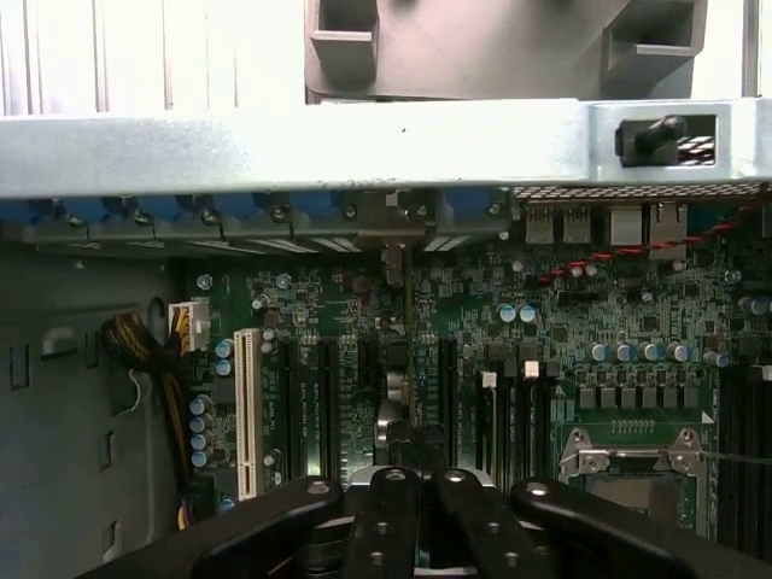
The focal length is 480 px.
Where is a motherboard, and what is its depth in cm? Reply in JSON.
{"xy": [510, 358], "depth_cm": 24.1}
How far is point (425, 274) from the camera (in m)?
0.244
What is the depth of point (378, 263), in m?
0.245
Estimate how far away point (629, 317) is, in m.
0.241
